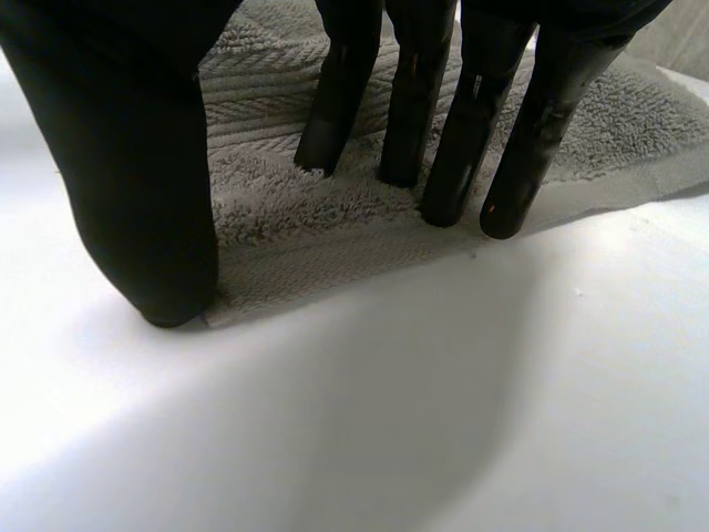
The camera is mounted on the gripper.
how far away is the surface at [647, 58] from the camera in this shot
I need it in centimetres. 60.0 cm
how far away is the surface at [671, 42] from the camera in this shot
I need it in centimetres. 57.8 cm
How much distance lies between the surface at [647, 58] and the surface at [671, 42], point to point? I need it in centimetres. 3.0 cm
